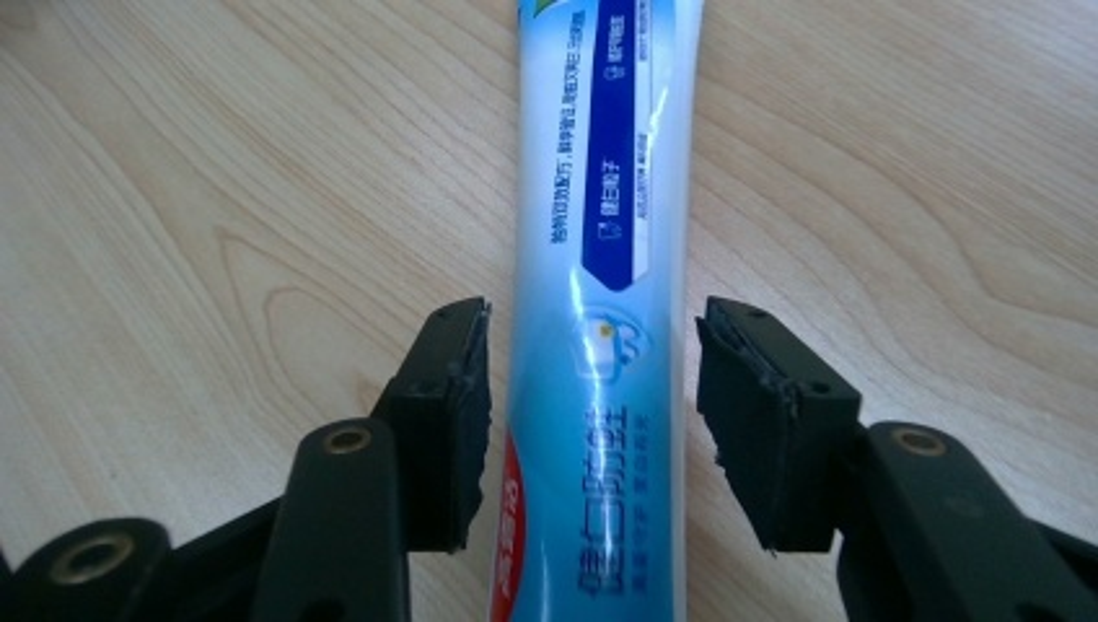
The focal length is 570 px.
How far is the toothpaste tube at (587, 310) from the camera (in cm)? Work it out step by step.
True size ≈ 3.5 cm
Edge pixels: (516, 308), (679, 313)
Apparent size = sqrt((679 - 516)^2 + (313 - 308)^2) = 163 px
Distance = focal length * true size / apparent size = 570 * 3.5 / 163 = 12.2 cm
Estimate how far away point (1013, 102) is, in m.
0.149
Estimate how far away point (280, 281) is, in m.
0.168
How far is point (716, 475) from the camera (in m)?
0.133
